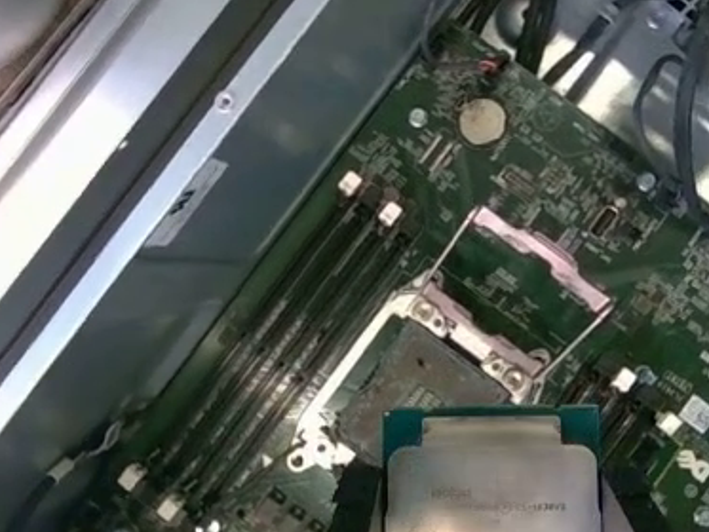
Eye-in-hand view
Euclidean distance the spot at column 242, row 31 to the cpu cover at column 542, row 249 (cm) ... 17.7
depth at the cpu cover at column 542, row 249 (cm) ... 31.0
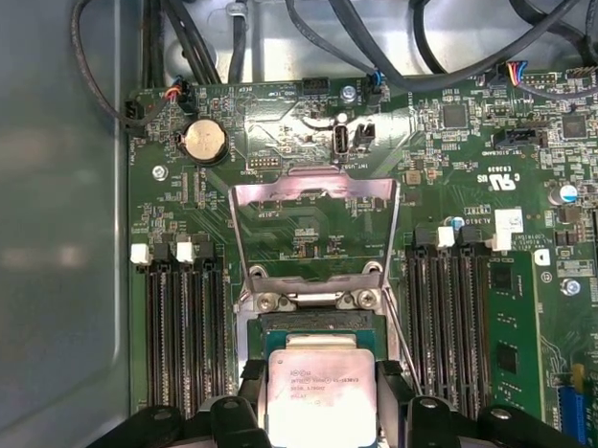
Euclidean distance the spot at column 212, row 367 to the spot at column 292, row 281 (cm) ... 5.5
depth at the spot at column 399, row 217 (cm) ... 18.3
